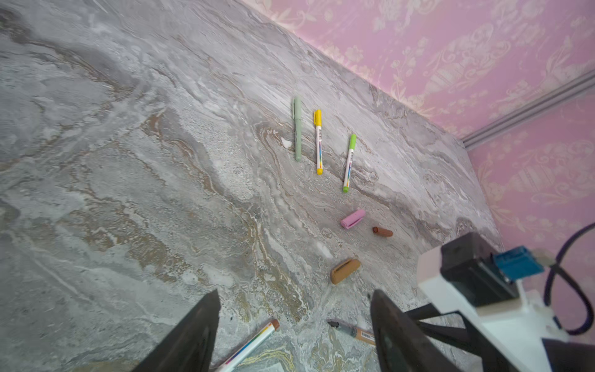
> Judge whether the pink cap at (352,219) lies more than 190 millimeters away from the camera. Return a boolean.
true
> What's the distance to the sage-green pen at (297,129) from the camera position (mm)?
381 millimeters
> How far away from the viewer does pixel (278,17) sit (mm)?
522 millimeters
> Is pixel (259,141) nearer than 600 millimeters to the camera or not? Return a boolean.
true
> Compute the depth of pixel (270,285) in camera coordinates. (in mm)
263 millimeters
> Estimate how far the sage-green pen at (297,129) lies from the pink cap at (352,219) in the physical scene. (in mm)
179 millimeters
